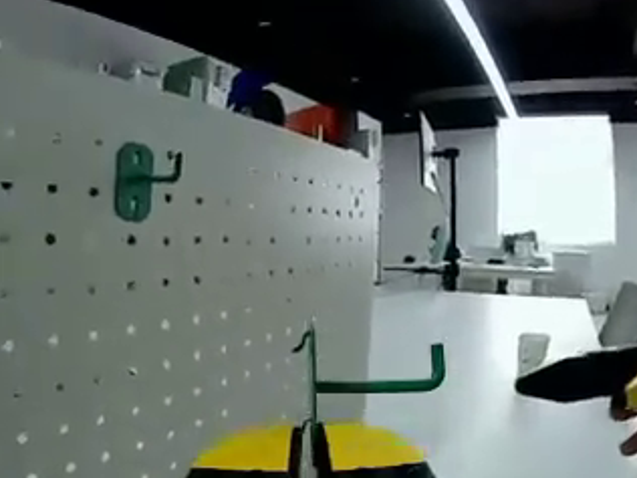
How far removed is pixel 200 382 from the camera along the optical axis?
0.273 m

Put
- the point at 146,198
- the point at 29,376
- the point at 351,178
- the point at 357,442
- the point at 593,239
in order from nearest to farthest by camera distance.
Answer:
the point at 357,442
the point at 29,376
the point at 146,198
the point at 351,178
the point at 593,239

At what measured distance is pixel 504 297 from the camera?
5.827ft

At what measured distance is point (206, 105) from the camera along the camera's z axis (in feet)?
0.870

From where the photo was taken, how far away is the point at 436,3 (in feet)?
9.848

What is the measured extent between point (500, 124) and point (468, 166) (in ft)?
2.480

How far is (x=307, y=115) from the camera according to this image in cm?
461.4

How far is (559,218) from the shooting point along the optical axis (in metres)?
4.835

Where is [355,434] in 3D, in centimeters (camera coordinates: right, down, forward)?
(0.9, 4.7, 9.5)

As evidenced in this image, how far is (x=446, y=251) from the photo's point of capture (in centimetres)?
232.3

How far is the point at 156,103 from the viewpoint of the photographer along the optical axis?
9.08 inches

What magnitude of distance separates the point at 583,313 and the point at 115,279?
158.8 centimetres

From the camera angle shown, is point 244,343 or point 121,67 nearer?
point 244,343

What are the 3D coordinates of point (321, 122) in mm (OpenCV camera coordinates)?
(39, -1330, 4738)

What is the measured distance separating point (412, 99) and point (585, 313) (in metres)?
4.233

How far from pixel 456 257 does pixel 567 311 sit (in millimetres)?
902

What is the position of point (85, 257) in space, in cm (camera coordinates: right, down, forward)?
(-12.1, 1.0, 19.9)

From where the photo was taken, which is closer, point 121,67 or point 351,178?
point 351,178

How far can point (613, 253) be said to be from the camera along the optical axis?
4.546 metres

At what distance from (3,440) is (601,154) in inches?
238.75

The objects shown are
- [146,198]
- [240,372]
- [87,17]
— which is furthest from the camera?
[87,17]

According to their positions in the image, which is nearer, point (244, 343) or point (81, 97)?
point (81, 97)

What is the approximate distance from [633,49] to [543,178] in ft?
7.044
